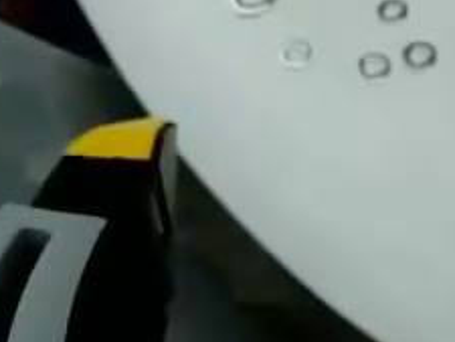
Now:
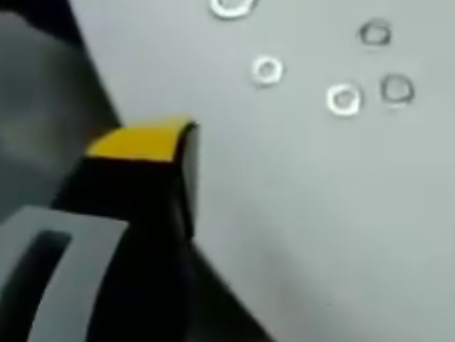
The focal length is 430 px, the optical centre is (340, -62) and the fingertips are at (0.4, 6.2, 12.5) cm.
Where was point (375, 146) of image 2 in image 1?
[404, 106]
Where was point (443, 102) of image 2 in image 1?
out of view
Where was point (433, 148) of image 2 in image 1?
out of view
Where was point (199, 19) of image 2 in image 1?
[222, 16]
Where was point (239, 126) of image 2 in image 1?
[272, 104]
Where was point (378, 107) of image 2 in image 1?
[404, 70]
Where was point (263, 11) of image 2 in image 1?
[283, 3]
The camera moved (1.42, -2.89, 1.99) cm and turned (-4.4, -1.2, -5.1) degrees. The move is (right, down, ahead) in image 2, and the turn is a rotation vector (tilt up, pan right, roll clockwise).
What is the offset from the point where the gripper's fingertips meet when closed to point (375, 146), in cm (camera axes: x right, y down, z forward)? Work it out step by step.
In image 1: (404, 106)
Lens distortion: too large to triangulate
Depth by eye ≈ 19.3 cm
Right of the camera ≈ 1.7 cm
Down from the camera ≈ 10.2 cm
From the fingertips = (right, down, depth) − fingertips = (1.7, 10.2, 19.3) − (0.4, 6.2, 12.5) = (1.3, 4.0, 6.8) cm
Is that point where the fingertips would close? no
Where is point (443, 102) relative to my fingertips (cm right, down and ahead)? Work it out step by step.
In image 1: out of view, so can't triangulate
Depth by eye ≈ 20.4 cm
Right of the camera ≈ 5.3 cm
Down from the camera ≈ 8.4 cm
From the fingertips = (right, down, depth) − fingertips = (5.3, 8.4, 20.4) − (0.4, 6.2, 12.5) = (4.9, 2.2, 7.9) cm
Is that point where the fingertips would close? no
